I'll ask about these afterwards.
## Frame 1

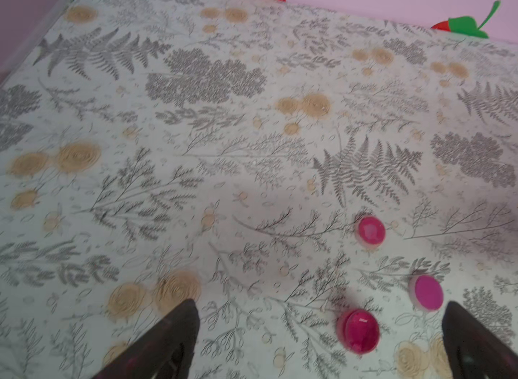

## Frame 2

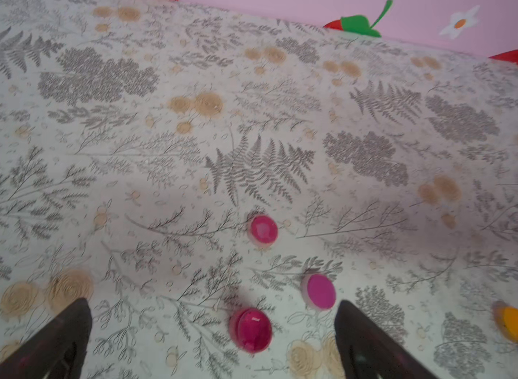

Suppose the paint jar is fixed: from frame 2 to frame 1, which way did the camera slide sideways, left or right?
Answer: Left.
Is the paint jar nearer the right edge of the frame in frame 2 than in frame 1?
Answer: No.
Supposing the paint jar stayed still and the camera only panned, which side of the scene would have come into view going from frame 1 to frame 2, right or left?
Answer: Right.
